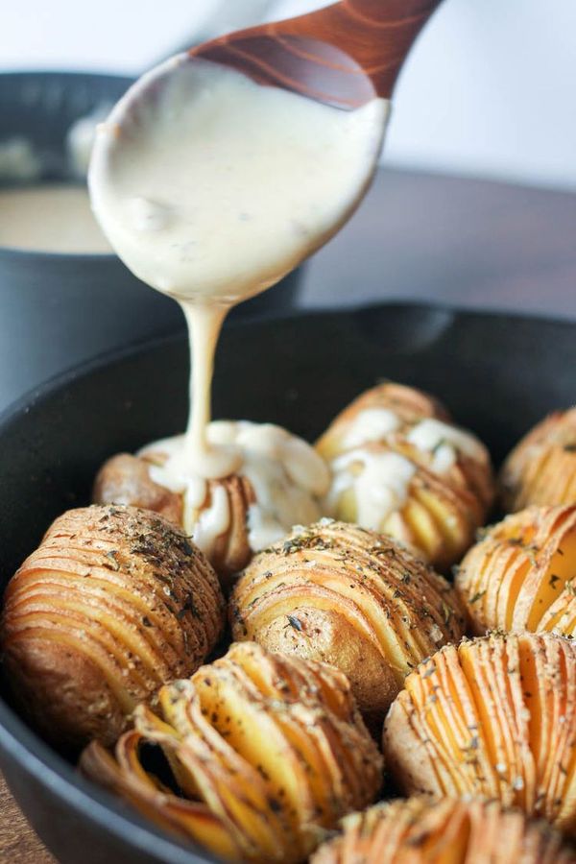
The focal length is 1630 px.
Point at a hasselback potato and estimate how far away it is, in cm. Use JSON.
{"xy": [229, 499], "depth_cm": 45.1}
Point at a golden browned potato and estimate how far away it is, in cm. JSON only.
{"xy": [348, 608], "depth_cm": 39.7}
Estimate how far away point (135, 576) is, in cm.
39.2
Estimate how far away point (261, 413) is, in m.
0.512
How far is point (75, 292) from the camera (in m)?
0.472
